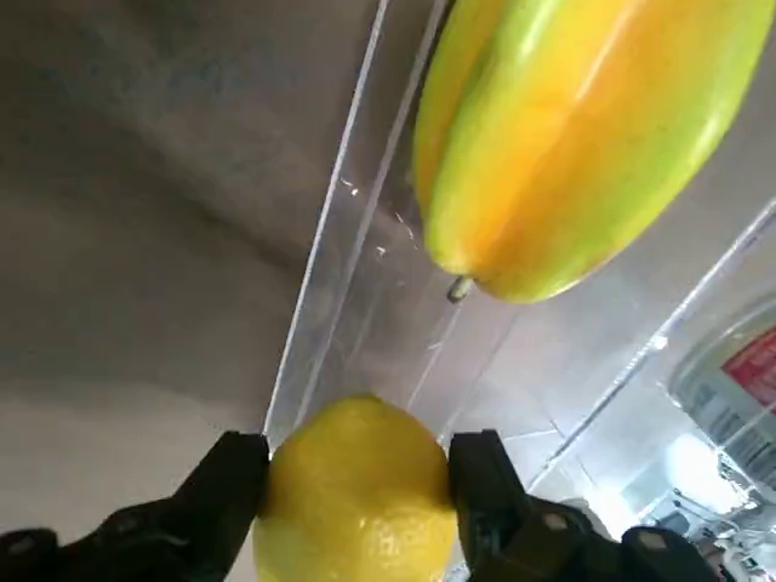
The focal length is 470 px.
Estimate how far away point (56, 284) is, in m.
0.134
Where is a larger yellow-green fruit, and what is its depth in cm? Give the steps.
Location: (582, 135)
Endpoints: (412, 150), (713, 150)
Size in pixels = 713 − 412 = 301 px
Physical size ≈ 6.6 cm
Distance = focal length × physical size ÷ size in pixels = 470 × 6.6 ÷ 301 = 10.3 cm
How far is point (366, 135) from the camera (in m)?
0.139
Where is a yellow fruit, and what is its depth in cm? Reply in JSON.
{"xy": [358, 491], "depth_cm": 11.9}
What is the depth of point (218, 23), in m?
0.108
